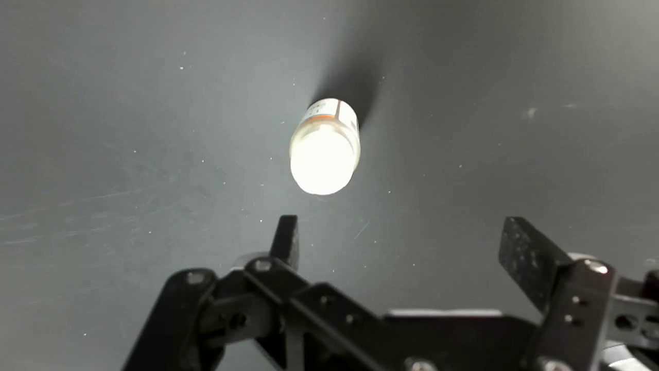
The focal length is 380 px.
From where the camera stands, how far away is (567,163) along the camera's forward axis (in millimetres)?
350

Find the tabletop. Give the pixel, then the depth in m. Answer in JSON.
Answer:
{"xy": [437, 170], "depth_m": 0.358}

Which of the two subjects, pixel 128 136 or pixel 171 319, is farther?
pixel 128 136

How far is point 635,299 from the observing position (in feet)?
0.361

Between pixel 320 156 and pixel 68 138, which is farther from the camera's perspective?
pixel 68 138

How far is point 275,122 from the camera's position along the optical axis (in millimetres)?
346

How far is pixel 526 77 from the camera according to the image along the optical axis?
12.63 inches

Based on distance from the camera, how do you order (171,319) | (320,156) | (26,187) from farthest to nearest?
(26,187) > (320,156) > (171,319)

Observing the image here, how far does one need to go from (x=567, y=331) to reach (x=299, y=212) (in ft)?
1.025

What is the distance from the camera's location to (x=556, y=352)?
0.241 feet

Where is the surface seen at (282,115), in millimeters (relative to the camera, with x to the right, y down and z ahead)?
(-44, -65, 344)

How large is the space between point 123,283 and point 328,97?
1.029ft

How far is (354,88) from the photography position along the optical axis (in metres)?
0.331

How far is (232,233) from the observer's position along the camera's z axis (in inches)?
15.60

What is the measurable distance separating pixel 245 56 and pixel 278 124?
64 mm

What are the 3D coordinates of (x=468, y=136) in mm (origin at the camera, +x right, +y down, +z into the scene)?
(124, -46, 343)

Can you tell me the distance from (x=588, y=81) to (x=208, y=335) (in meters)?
0.355

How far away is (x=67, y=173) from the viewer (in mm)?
376
